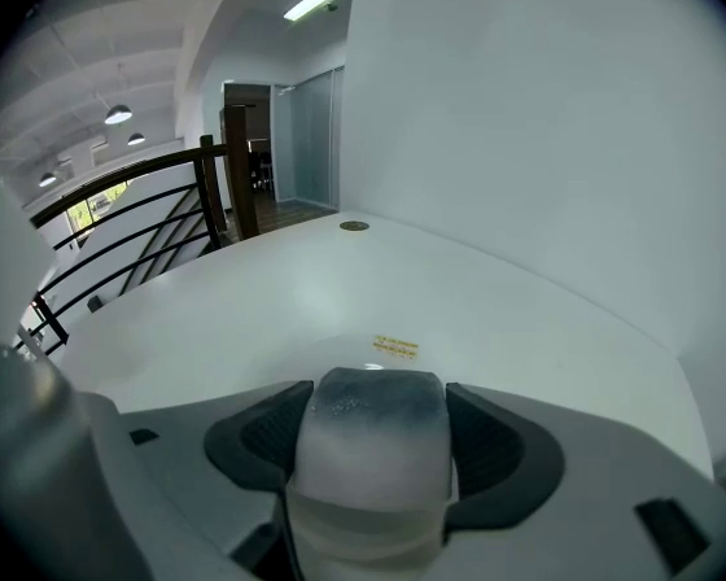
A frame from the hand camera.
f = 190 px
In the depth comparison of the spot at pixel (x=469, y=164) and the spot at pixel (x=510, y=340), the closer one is the spot at pixel (x=510, y=340).
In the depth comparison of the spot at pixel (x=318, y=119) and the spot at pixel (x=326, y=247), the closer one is the spot at pixel (x=326, y=247).
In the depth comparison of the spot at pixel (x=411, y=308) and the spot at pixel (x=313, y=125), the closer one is the spot at pixel (x=411, y=308).
